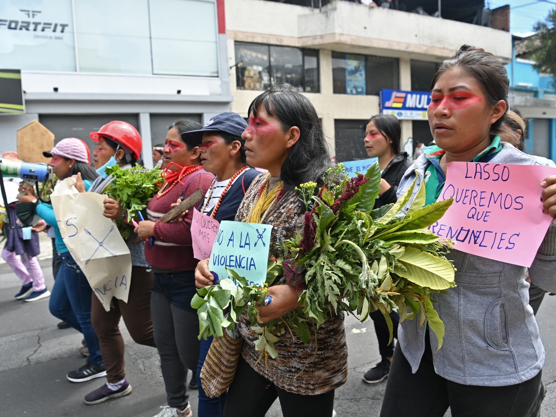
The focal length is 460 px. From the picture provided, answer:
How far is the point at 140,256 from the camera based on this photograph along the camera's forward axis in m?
3.52

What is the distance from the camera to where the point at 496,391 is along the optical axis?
1696 millimetres

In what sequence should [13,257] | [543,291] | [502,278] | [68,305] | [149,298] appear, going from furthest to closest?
1. [13,257]
2. [68,305]
3. [149,298]
4. [543,291]
5. [502,278]

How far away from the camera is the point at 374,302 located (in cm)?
156

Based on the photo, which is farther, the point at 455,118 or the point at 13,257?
the point at 13,257

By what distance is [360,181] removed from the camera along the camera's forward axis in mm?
1640

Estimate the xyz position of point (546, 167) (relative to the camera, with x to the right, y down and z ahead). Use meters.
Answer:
(0.88, -0.13, 1.50)

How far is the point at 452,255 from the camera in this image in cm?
173

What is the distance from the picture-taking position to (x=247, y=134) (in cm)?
212

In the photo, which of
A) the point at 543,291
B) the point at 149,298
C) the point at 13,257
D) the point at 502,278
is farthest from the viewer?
the point at 13,257

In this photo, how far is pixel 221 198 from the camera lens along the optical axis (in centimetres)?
267

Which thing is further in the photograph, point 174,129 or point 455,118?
point 174,129

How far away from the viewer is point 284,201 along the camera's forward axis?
6.54 feet

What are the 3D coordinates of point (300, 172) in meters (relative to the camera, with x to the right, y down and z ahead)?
(0.10, -0.16, 2.02)

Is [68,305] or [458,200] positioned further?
[68,305]

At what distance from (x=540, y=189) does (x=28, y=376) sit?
4293 millimetres

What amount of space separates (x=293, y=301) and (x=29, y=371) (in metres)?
3.57

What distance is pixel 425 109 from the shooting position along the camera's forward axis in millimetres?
23449

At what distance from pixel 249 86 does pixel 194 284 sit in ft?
52.7

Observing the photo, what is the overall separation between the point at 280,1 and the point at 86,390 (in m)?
19.2

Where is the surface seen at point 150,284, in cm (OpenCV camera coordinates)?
(-98, 59, 351)

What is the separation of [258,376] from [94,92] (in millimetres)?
13268

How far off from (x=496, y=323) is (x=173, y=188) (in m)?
2.14
